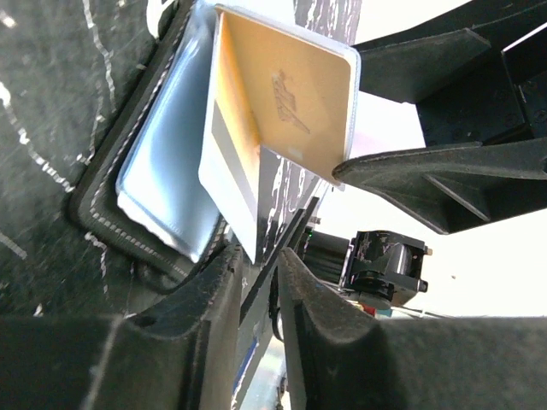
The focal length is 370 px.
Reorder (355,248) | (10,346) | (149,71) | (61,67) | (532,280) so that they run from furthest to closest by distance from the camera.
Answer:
(532,280) → (355,248) → (149,71) → (61,67) → (10,346)

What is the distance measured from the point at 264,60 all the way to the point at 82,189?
80 mm

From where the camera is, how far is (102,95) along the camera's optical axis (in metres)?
0.093

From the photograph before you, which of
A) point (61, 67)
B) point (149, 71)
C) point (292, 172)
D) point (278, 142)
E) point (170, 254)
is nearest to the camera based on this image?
point (61, 67)

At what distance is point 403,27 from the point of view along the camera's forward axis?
1.873ft

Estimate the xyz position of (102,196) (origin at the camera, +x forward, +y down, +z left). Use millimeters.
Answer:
(99, -2, 47)

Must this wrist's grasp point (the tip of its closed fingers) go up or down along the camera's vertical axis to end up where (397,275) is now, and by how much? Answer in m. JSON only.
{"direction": "down", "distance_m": 0.059}

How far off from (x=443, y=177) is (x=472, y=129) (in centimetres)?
5.2

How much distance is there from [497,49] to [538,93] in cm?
3.0

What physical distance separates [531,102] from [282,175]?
0.589 ft

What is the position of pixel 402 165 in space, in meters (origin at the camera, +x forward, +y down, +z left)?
(0.152, -0.016, -0.053)

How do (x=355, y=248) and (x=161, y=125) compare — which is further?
(x=355, y=248)

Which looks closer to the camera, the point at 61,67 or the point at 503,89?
the point at 61,67

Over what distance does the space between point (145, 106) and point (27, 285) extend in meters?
0.056

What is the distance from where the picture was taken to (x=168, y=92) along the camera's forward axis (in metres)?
0.111

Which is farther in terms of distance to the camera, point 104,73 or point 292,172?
point 292,172

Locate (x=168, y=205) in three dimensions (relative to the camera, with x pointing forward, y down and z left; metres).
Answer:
(0.124, 0.000, 0.035)

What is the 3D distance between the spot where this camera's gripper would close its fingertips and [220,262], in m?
0.033

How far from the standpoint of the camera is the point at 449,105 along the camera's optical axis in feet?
0.676

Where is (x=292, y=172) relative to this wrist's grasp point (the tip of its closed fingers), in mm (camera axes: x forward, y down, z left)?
(204, -50, -24)

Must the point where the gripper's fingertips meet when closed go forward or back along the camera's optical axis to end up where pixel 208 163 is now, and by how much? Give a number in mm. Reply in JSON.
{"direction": "back", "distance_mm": 28}

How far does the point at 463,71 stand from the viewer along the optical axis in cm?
19.5

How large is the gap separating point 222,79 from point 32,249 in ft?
0.266

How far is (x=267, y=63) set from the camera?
137 mm

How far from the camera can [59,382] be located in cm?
3.0

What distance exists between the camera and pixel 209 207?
0.159 m

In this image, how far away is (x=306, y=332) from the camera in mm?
79
